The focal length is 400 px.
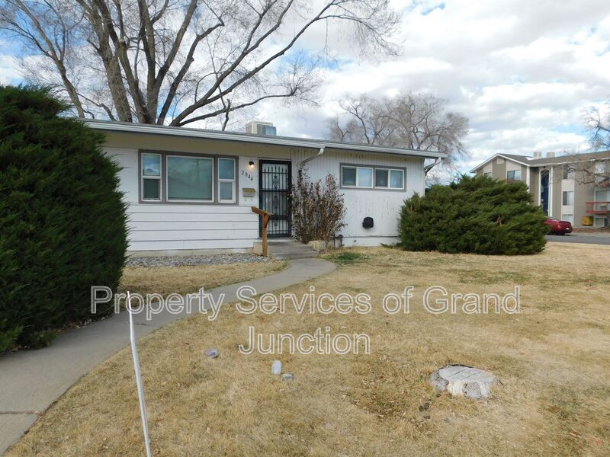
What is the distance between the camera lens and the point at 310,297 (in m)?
5.45

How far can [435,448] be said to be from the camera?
2174 millimetres

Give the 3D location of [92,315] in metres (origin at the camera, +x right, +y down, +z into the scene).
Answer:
(-2.31, 0.95, 4.32)

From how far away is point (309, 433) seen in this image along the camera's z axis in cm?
229

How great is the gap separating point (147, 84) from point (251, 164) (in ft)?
40.8

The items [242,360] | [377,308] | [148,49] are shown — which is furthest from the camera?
[148,49]

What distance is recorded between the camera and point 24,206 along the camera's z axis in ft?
11.0

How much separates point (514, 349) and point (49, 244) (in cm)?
422

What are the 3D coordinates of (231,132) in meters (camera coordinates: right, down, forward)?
(-1.86, -2.41, 10.00)

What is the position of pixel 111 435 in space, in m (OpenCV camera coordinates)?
(-1.08, 1.16, 2.22)

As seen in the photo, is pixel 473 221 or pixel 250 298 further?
pixel 473 221

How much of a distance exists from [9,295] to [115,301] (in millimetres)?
1594

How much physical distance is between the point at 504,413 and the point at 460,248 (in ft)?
30.6

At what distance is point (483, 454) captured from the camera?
2117 millimetres

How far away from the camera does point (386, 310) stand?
4801mm

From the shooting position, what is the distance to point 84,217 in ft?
13.0

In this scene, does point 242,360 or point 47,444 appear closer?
point 47,444

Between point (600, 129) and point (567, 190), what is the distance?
590 cm

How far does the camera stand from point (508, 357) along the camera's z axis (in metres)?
3.35

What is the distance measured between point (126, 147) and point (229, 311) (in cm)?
643

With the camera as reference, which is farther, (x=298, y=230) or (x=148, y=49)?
(x=148, y=49)

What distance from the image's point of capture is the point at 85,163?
158 inches

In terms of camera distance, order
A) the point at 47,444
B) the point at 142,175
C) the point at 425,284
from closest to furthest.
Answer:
the point at 47,444, the point at 425,284, the point at 142,175
